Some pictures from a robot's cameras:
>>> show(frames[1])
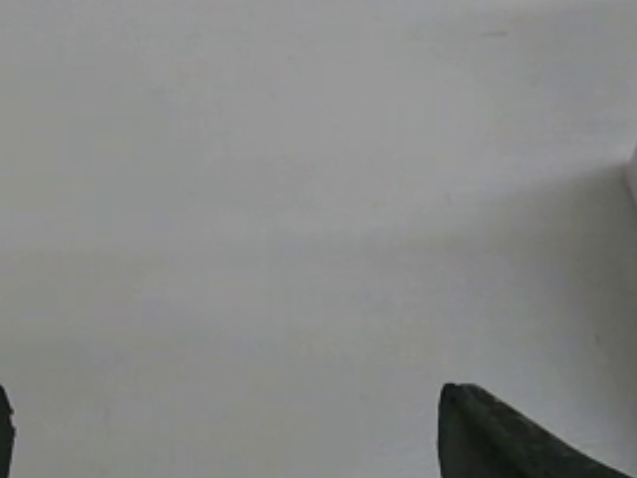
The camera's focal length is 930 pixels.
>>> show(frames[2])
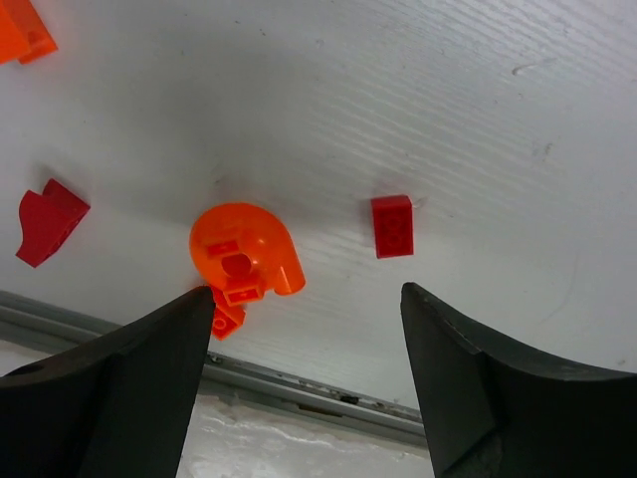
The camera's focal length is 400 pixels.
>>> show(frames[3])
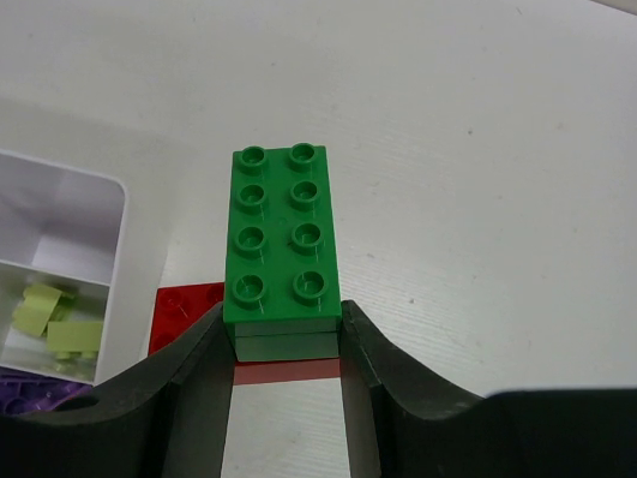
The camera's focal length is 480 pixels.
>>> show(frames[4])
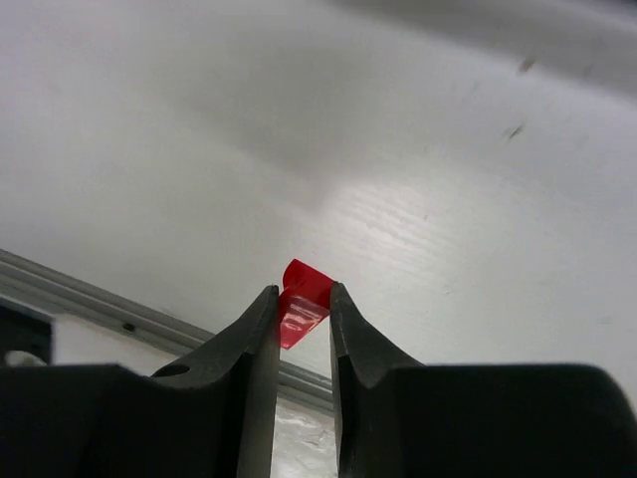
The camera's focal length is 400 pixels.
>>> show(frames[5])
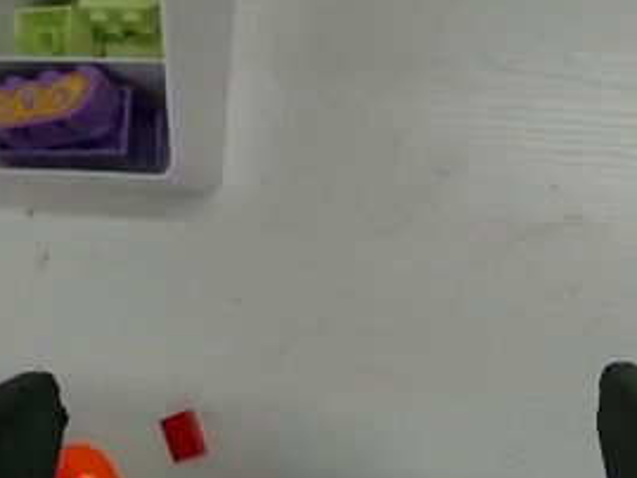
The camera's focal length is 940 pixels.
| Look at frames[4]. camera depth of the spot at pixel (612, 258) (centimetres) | 20.3 |
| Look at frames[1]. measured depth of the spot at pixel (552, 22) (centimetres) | 42.1 |
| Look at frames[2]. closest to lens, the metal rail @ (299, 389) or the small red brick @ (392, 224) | small red brick |
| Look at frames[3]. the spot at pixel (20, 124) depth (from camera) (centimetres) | 35.2 |
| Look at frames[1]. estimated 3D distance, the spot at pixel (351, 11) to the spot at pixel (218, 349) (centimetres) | 17.2 |
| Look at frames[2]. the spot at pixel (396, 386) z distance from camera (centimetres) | 21.8 |
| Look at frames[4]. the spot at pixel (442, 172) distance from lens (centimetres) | 19.6 |
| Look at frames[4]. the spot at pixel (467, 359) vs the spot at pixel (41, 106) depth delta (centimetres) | 3.5 |
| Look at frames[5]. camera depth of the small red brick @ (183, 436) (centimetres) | 47.2 |
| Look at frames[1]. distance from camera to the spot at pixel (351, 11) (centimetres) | 42.6 |
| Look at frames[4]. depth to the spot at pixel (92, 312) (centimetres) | 27.5 |
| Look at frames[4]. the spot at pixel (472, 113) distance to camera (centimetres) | 18.2 |
